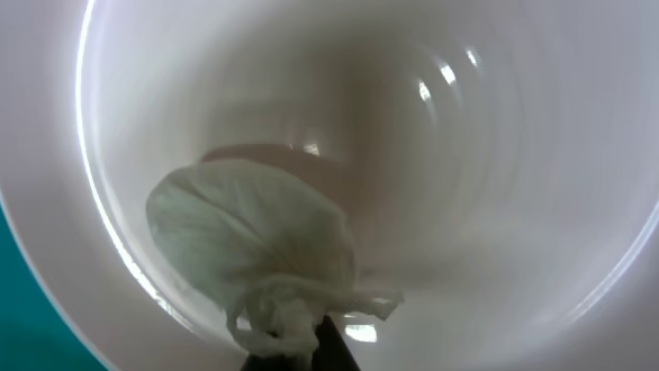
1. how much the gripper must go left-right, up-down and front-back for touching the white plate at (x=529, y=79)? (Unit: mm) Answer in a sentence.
Go 57 millimeters to the right, 61 millimeters up and 22 millimeters forward.
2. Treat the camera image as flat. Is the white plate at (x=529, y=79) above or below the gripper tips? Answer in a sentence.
The white plate at (x=529, y=79) appears above the gripper tips in the camera image.
